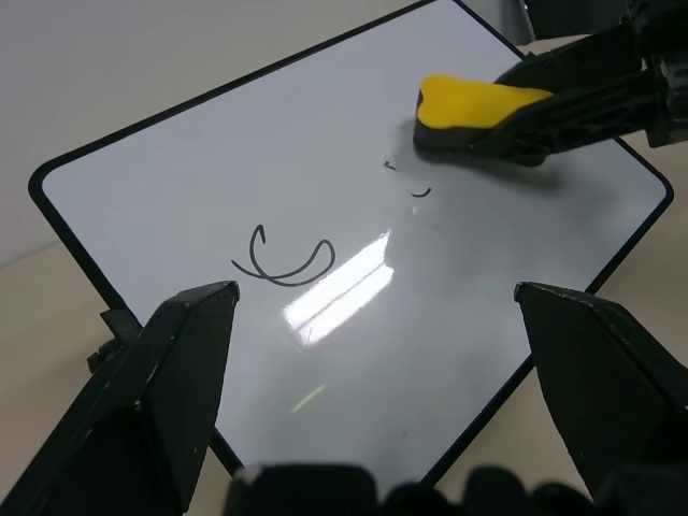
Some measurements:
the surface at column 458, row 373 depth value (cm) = 17.5
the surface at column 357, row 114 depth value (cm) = 22.5
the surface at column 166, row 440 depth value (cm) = 6.4
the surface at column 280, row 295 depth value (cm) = 17.5
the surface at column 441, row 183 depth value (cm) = 21.6
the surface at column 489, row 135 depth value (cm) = 19.5
